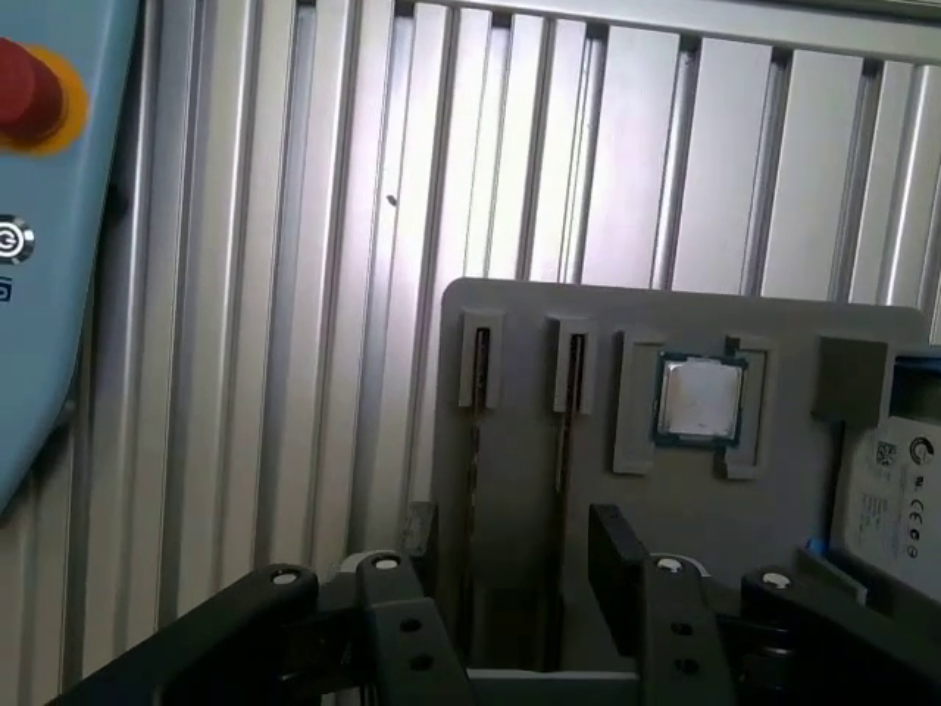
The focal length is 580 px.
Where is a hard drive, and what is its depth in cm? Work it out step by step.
Pixel: (890, 471)
Opposite edges: (885, 418), (885, 575)
Size in the image = 575 - 418 = 157 px
True size: about 5.9 cm
Distance from the camera = focal length * true size / size in the image = 580 * 5.9 / 157 = 21.8 cm
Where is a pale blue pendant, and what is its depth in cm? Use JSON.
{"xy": [44, 325], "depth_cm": 20.9}
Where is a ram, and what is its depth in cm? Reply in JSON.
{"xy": [481, 386], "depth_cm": 22.2}
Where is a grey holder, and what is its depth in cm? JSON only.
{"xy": [522, 312], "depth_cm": 23.7}
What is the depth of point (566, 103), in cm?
24.0
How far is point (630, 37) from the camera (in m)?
0.237
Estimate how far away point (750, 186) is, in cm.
24.4
